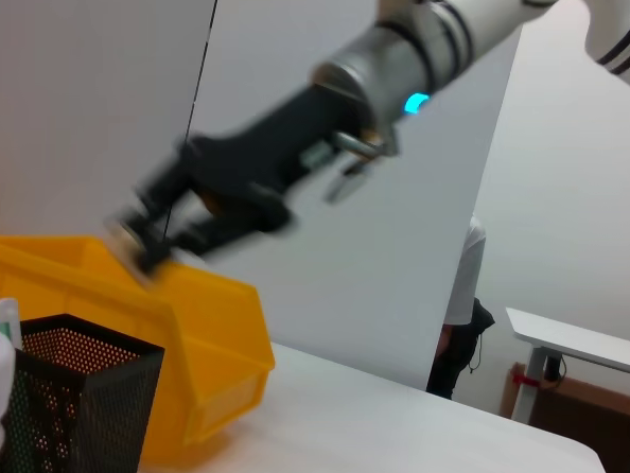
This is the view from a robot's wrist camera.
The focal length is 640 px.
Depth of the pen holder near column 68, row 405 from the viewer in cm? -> about 30.4 cm
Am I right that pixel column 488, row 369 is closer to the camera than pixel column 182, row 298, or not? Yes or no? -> no
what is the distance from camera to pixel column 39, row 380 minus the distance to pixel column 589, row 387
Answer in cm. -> about -225.7 cm
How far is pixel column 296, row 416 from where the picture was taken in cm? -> about 63.2 cm
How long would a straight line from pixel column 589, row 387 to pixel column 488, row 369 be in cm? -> about 41.0 cm
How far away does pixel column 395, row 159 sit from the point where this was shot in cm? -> about 85.2 cm
